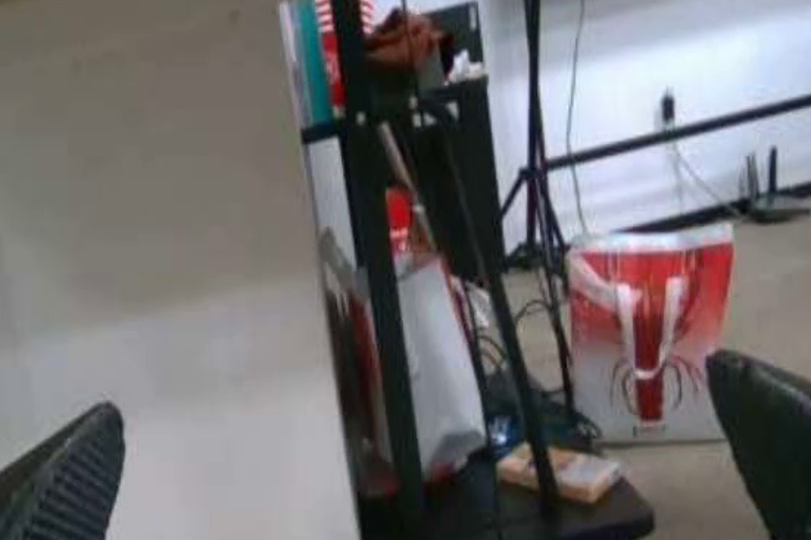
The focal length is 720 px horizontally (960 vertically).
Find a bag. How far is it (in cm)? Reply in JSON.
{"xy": [646, 290], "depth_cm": 135.0}
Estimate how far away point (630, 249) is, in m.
1.391
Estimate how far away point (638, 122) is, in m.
2.970
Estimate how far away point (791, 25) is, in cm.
293.0
